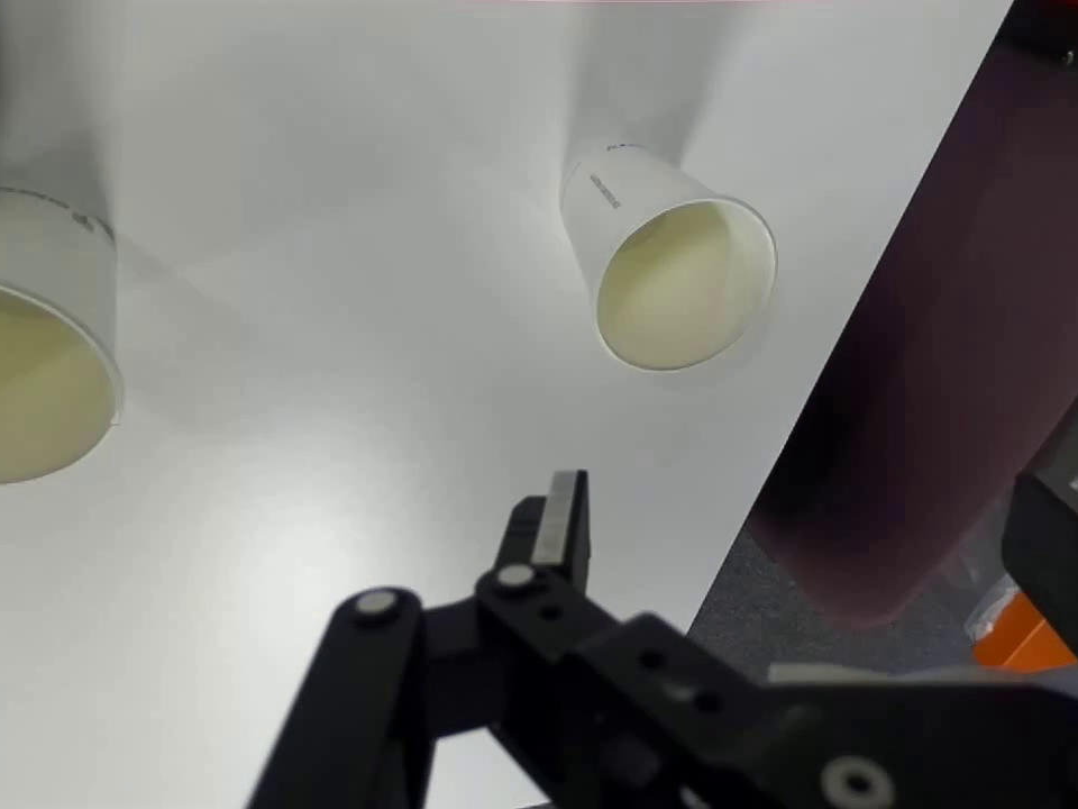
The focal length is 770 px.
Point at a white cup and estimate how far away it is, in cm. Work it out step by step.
Location: (676, 254)
Opposite edges: (643, 147), (708, 358)
Size in pixels = √((708 - 643)² + (358 - 147)²) = 221 px
Actual size ≈ 9.4 cm
Depth = focal length × actual size / size in pixels = 770 × 9.4 / 221 = 32.8 cm
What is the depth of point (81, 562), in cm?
38.6
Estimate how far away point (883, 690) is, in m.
0.088
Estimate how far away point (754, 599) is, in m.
1.684
